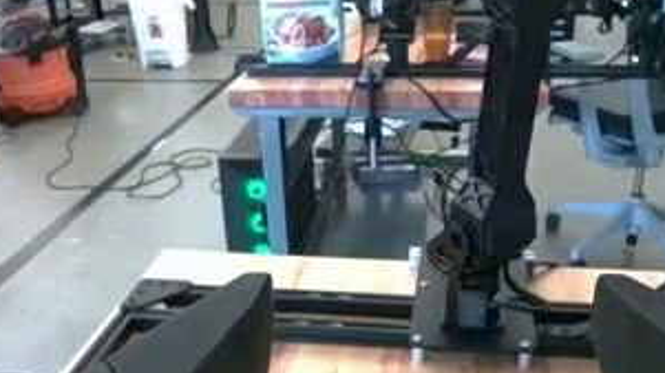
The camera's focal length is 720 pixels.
**Question:** is the point at (294,135) closer than 1 m to the camera
Yes or no?
**Answer:** no

**Question:** Measure the straight-line distance from the point at (197,369) to the point at (294,135).
**Answer:** 2.06 m

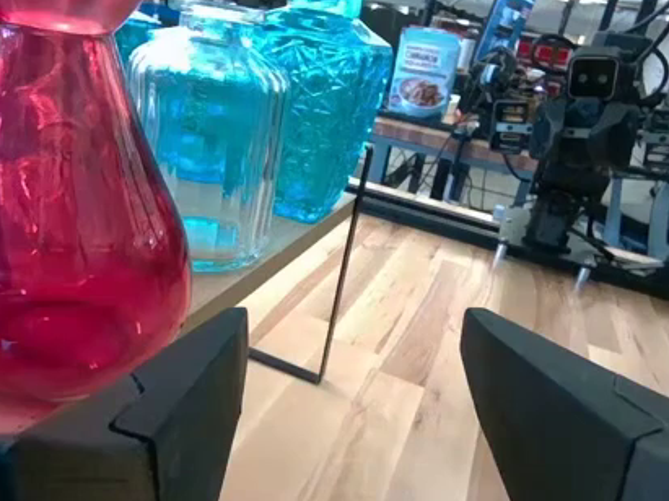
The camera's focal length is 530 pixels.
**Question:** is the point at (5,28) closer than 0.045 m to the camera
Yes or no?
**Answer:** no

**Question:** Measure the straight-line distance from the point at (5,28) to the point at (349,74).
**Answer:** 0.17 m

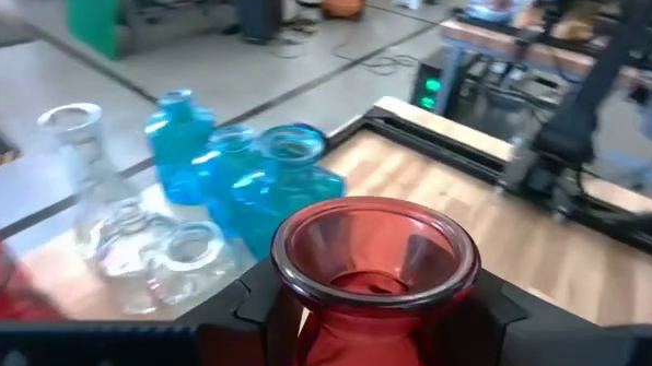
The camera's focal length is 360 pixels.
**Question:** is the point at (193,270) closer than 0.1 m to the camera
Yes or no?
**Answer:** no

**Question:** Measure the straight-line distance from the point at (578,195) to the point at (117,174).
**Answer:** 0.72 m

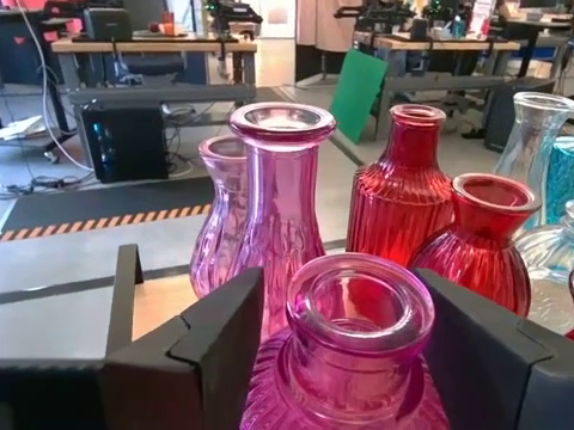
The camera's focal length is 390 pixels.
**Question:** is the point at (91,258) closer than 1 m to the camera
Yes or no?
**Answer:** no

**Question:** Measure the straight-line distance from the point at (555,133) to the point at (465,99).
**Answer:** 4.10 m

